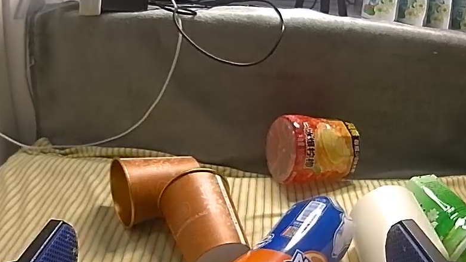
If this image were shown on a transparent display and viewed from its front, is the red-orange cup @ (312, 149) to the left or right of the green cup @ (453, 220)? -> left
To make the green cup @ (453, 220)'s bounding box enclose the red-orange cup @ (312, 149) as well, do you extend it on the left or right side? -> left
